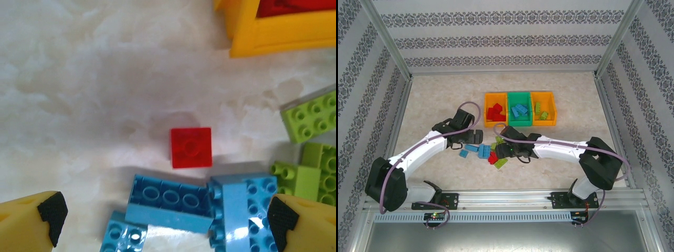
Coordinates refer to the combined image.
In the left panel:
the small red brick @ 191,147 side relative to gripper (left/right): Right.
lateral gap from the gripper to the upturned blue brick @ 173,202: 0.6 cm right.
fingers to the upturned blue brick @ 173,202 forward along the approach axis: 5.0 cm.
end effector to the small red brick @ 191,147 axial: 7.1 cm.
